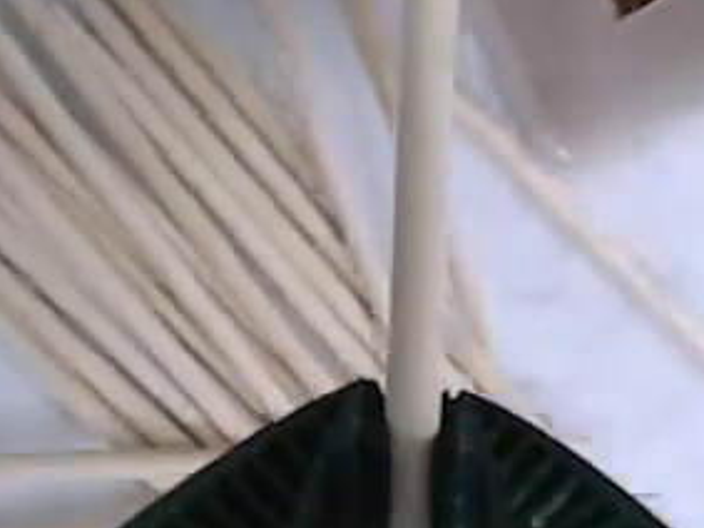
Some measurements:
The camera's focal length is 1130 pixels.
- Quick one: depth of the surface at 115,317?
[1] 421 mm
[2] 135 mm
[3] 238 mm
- [3] 238 mm
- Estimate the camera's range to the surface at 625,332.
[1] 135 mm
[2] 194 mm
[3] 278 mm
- [3] 278 mm
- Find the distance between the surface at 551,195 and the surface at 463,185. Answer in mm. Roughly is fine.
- 23 mm
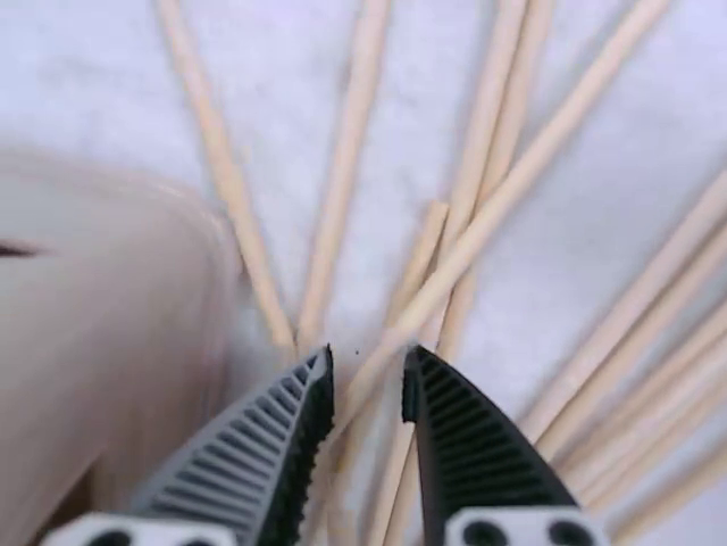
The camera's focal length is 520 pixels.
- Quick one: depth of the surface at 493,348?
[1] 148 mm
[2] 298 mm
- [1] 148 mm
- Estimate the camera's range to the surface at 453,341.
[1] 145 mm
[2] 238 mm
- [1] 145 mm
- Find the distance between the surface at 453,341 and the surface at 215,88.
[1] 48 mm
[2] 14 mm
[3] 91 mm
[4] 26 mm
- [3] 91 mm
